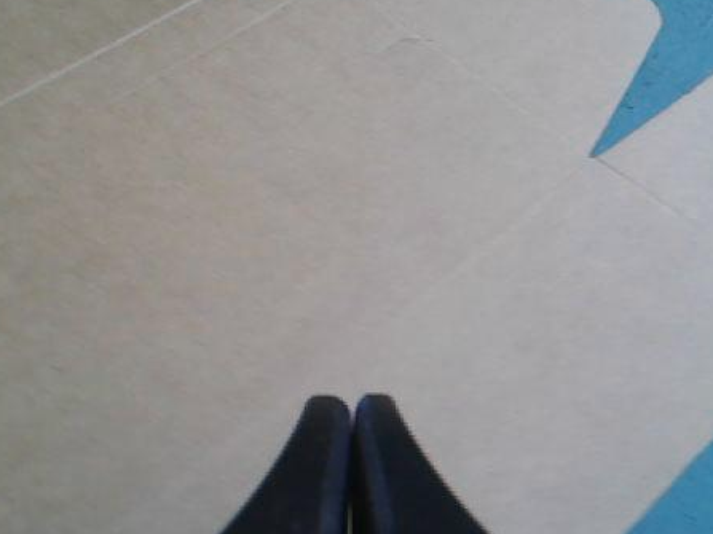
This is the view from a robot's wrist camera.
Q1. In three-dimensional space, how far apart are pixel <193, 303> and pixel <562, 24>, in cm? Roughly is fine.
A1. 21

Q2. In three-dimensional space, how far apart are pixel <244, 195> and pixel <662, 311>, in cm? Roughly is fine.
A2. 16

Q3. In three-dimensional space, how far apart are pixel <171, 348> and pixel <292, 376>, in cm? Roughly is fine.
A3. 4

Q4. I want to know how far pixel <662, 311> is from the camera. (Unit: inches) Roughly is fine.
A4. 11

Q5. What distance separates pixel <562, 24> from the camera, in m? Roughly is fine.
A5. 0.36

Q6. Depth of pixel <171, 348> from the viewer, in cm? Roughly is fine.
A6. 27

